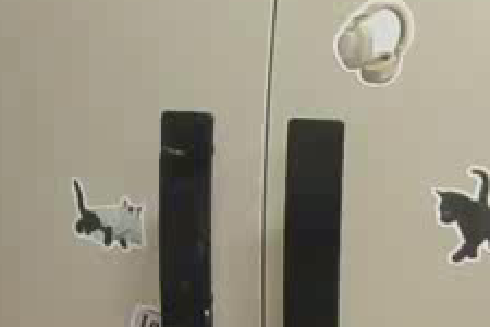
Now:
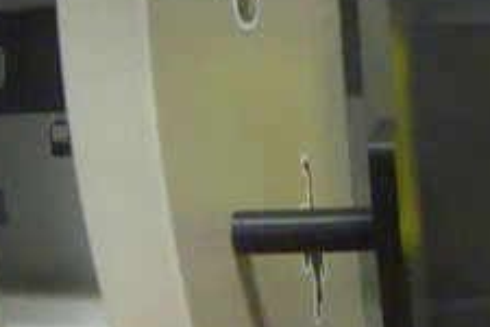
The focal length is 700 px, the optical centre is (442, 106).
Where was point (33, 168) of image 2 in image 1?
hidden
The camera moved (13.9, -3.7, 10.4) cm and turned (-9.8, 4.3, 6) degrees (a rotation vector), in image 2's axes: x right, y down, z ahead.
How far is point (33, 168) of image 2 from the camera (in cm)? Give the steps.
Match in image 1: hidden, so can't triangulate
Estimated depth ≈ 61.5 cm
